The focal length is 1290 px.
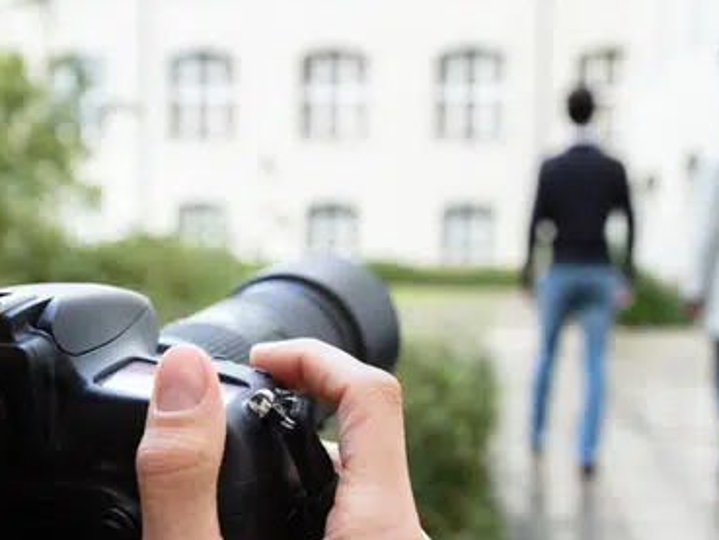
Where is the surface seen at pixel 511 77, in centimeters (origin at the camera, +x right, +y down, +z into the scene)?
(290, -367, 2494)

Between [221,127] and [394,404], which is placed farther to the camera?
[221,127]

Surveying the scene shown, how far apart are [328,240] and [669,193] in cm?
736

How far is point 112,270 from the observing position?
17.1 ft

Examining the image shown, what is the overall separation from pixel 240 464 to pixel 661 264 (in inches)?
765

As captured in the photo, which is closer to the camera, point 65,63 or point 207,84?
point 65,63

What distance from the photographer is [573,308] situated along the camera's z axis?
6.24m

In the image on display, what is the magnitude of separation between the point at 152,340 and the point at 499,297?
68.8 feet

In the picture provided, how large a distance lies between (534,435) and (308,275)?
5.31m

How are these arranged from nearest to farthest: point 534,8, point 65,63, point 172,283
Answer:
point 172,283 < point 65,63 < point 534,8

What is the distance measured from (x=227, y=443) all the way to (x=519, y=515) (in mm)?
4752

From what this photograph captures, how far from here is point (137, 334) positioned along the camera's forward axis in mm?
1115

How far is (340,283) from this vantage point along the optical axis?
140cm

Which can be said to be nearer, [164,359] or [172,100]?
[164,359]

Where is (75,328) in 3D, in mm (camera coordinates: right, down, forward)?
(-230, 47, 1036)

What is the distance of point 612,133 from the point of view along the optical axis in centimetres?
2530

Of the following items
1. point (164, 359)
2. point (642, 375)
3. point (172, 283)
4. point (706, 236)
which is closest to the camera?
point (164, 359)

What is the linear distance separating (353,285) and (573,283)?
4832mm

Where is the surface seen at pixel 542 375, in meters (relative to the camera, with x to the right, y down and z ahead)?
(0.91, 0.52, 6.37)

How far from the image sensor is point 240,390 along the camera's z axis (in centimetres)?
103

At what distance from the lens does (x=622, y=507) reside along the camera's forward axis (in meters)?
5.79

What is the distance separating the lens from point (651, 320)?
52.6 ft

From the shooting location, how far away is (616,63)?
82.7ft
